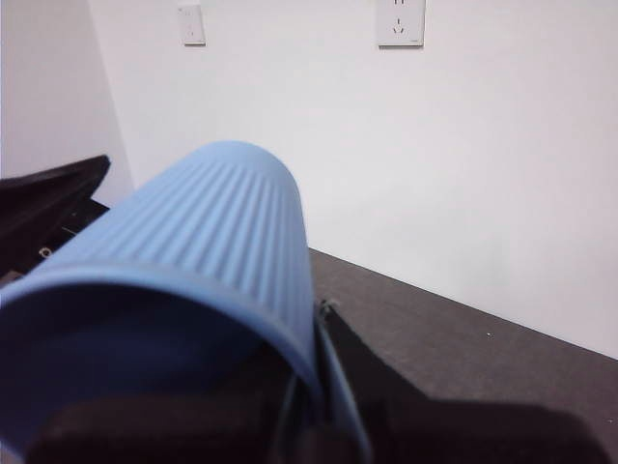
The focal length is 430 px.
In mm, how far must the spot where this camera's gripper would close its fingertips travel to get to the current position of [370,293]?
760

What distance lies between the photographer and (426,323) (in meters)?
0.79

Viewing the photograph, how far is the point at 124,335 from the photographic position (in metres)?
0.14

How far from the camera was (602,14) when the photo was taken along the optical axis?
21.01 inches

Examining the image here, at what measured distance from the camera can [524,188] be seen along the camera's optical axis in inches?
26.82

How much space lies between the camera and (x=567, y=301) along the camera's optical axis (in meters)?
0.71

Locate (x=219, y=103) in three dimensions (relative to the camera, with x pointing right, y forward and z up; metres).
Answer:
(-0.224, 1.006, 0.292)

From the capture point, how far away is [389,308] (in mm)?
831

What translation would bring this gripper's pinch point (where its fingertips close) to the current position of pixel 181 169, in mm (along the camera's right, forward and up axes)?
(-46, 13, 46)

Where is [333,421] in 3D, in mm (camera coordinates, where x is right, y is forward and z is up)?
(4, 96, -42)

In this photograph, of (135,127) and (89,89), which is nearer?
(89,89)

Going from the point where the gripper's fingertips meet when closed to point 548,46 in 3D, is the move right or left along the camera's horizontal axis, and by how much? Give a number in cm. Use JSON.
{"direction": "right", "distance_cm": 31.0}

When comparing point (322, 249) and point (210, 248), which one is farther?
point (322, 249)

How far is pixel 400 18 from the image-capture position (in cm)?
67.9

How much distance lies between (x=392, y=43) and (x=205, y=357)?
66.7 centimetres

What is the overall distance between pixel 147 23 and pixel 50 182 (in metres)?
0.94

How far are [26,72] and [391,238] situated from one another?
1142 millimetres

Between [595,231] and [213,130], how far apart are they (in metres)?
0.82

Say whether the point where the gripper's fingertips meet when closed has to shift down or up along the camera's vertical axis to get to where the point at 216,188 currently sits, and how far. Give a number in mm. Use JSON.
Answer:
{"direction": "up", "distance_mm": 38}

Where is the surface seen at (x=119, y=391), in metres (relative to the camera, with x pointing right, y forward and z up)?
(-0.062, 0.137, -0.051)

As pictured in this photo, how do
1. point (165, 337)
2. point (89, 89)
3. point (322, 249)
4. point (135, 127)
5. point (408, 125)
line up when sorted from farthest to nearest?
point (135, 127) → point (89, 89) → point (322, 249) → point (408, 125) → point (165, 337)

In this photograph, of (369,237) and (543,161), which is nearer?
(543,161)

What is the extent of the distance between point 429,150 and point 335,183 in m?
0.23

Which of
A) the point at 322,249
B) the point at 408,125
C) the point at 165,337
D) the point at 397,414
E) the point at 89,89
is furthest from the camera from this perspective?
the point at 89,89

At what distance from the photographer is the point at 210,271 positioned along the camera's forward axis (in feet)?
0.30

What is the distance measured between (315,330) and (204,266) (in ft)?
0.12

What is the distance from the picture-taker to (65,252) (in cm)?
9.4
